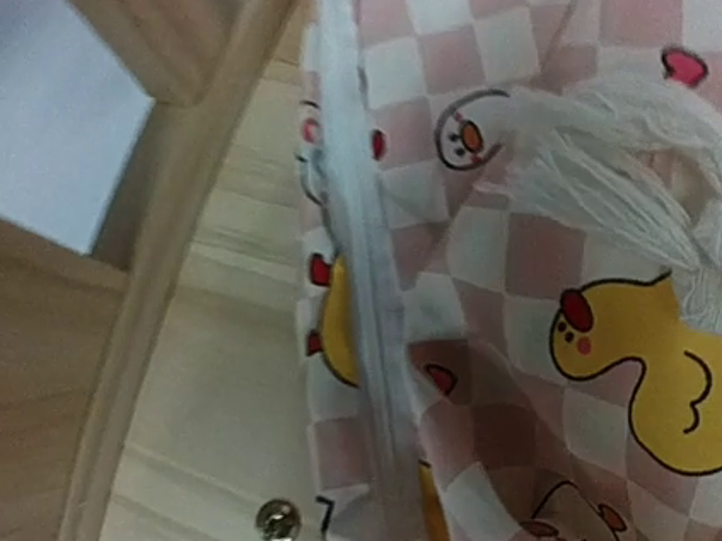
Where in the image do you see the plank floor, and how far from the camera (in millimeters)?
(202,453), 154 millimeters

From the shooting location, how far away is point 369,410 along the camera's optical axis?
0.132m

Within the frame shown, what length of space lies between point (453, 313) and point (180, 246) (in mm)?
82

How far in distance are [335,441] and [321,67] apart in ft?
0.316

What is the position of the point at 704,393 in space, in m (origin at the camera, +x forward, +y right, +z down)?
(0.084, 0.057, 0.020)

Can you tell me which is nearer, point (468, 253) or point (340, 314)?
point (468, 253)

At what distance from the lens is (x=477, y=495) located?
117mm

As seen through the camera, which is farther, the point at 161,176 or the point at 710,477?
the point at 161,176

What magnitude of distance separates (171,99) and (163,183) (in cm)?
2.4

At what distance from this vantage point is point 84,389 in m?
0.132

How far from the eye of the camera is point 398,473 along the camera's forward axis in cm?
12.7

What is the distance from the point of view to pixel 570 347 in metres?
0.104

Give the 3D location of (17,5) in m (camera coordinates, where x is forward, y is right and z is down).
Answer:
(0.332, -0.237, -0.185)

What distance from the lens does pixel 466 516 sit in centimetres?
11.6

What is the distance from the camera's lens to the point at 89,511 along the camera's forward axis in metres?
0.144

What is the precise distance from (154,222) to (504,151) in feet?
0.293

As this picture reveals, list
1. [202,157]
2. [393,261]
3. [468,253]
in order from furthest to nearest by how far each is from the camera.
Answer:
[202,157] > [393,261] > [468,253]

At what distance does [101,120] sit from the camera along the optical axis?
29.9 cm
